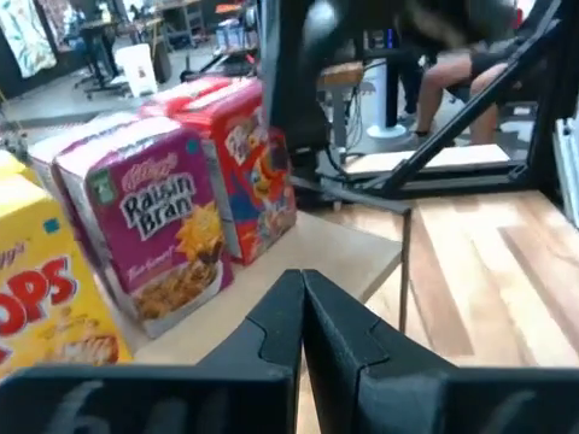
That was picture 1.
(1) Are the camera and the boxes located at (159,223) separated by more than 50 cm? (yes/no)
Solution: no
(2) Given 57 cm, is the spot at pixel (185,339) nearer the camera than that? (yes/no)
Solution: yes
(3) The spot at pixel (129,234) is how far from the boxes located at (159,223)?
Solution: 1.9 cm
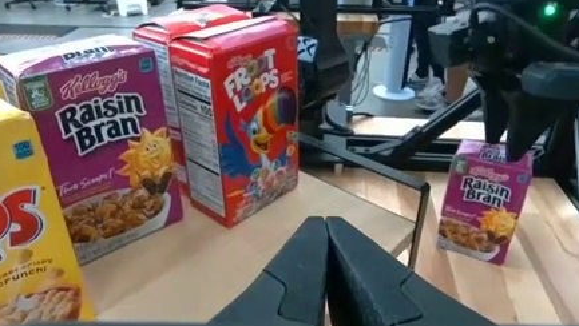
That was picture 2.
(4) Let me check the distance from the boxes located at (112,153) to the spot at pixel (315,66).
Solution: 35.8 cm
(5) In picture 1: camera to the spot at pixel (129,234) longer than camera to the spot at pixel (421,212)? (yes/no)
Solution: no
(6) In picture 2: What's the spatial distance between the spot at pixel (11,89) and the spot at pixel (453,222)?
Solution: 42.7 cm
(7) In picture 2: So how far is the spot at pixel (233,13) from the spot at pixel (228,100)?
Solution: 8.1 cm
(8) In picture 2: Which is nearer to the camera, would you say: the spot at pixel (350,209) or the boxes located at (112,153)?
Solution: the boxes located at (112,153)
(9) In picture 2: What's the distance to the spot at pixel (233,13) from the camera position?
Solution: 29.9 cm
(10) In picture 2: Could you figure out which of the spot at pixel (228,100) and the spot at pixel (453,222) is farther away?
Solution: the spot at pixel (453,222)
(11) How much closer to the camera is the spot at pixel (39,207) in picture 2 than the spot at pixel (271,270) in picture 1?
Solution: 11.7 cm
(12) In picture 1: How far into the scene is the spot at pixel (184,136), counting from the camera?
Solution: 22.9 cm
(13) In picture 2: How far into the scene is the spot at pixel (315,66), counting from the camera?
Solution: 55.8 cm
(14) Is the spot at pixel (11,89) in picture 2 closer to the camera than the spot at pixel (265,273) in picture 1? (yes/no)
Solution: yes
